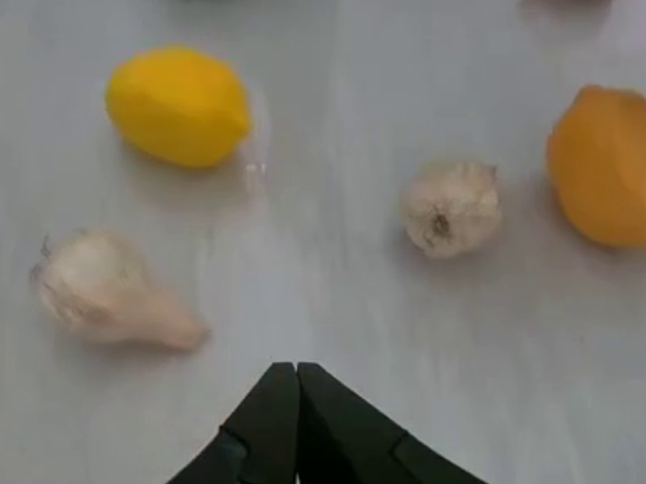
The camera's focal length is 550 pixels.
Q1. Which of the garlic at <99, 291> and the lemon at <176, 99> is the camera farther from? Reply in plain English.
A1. Between the garlic at <99, 291> and the lemon at <176, 99>, the object deeper in the scene is the lemon.

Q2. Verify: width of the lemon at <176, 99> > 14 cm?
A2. No

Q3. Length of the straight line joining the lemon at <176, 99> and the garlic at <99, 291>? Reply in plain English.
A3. The distance of the lemon at <176, 99> from the garlic at <99, 291> is about 92 mm.

